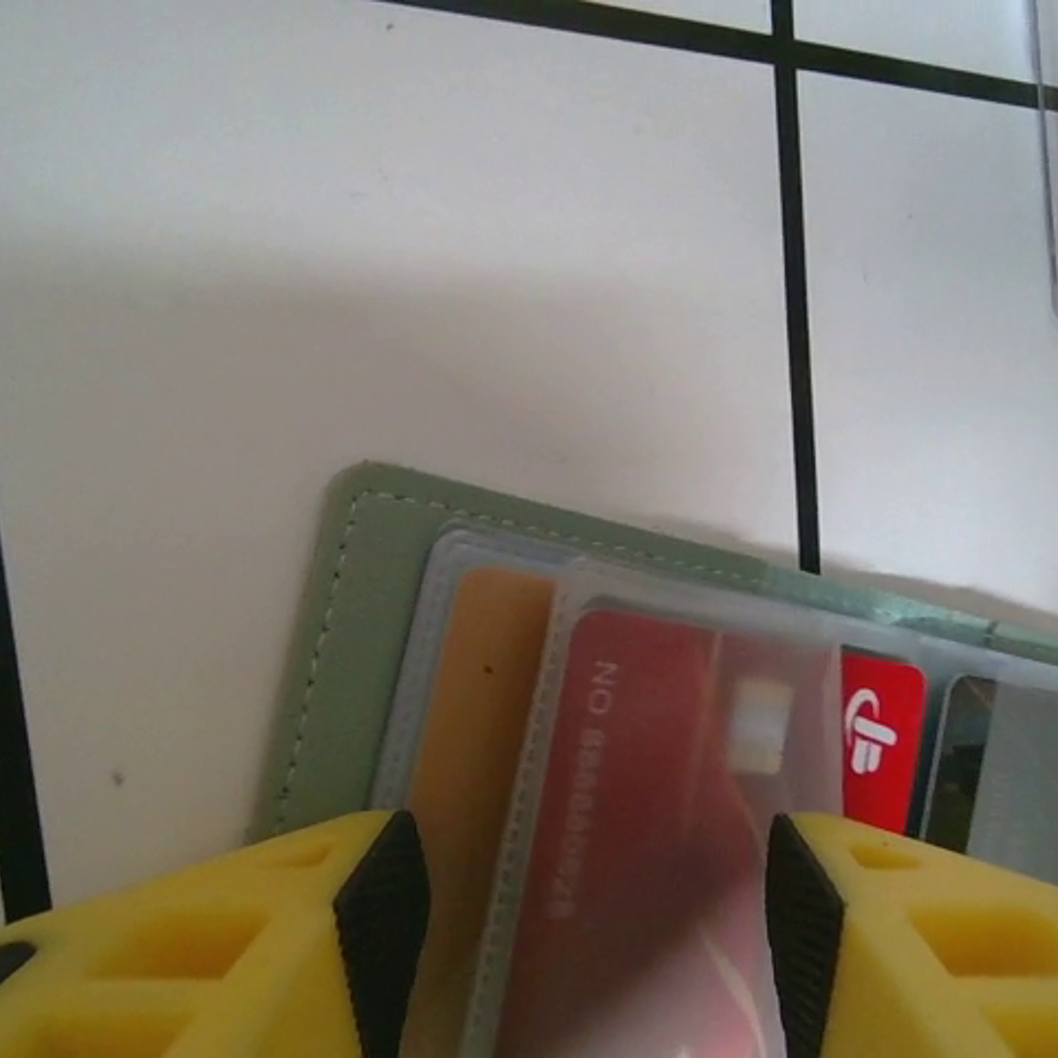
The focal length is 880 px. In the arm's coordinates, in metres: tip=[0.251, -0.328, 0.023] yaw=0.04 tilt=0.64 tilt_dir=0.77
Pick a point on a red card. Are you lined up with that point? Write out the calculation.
Red card: pixel (882, 693)
Where the gripper would land if it went straight down: (588, 850)
Offset right in the image ≈ 0.045 m
Offset up in the image ≈ 0.012 m
Image right, in the arm's axes = (cos(yaw), sin(yaw)) = (cos(0.04), sin(0.04)) = (0.999, 0.040)
Image up, in the arm's axes = (-sin(yaw), cos(yaw)) = (-0.040, 0.999)
Move = offset right * image right + offset up * image up = 0.045 * (0.999, 0.040) + 0.012 * (-0.040, 0.999) = (0.044, 0.014) m
Target = tip + move = (0.251, -0.328) + (0.044, 0.014) = (0.295, -0.314) m
Length of the move = sqrt(0.044^2 + 0.014^2) = 0.046 m
Lined up (within 0.02 m)? 0.046 >= 0.02, so no
